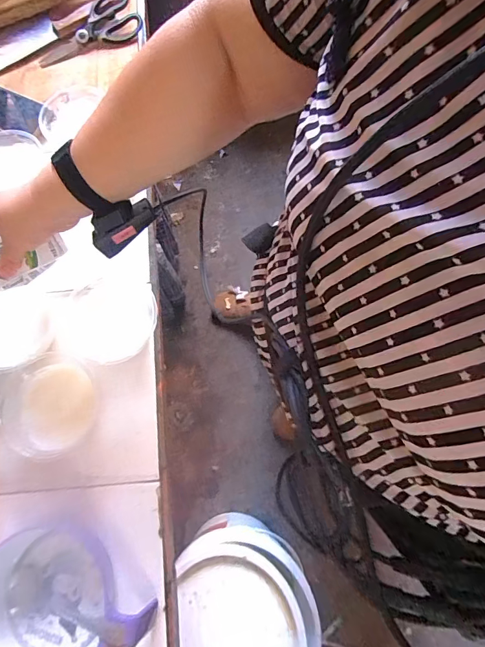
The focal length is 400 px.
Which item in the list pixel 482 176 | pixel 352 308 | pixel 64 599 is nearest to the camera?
pixel 482 176

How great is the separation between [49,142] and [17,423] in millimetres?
431

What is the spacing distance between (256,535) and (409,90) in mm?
936

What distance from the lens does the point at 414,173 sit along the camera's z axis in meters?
0.169

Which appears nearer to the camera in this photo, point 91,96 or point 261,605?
point 91,96

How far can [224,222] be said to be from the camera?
1491 millimetres

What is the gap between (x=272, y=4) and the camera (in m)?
0.216

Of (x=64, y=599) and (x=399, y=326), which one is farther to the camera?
(x=64, y=599)

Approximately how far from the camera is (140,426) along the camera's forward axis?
1.705 ft

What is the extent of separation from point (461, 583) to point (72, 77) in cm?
80.7

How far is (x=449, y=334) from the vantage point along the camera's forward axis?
179 millimetres

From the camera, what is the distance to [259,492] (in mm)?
1278

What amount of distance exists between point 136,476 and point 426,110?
0.487 m

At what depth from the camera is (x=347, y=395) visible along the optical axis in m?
0.266

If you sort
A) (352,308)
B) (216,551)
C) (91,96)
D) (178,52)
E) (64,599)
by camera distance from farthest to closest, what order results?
1. (216,551)
2. (91,96)
3. (64,599)
4. (178,52)
5. (352,308)

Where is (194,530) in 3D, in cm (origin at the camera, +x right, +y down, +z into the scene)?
(-15.2, 53.6, 120.8)

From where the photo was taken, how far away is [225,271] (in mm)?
1380

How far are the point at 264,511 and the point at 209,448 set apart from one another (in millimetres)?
223

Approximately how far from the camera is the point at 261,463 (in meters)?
1.301

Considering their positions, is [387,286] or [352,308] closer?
[387,286]

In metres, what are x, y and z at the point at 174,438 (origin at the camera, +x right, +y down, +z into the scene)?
(-0.223, 0.318, 1.272)

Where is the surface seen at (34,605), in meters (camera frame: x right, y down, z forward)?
(-0.230, 0.292, 0.468)

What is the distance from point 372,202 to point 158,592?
487mm
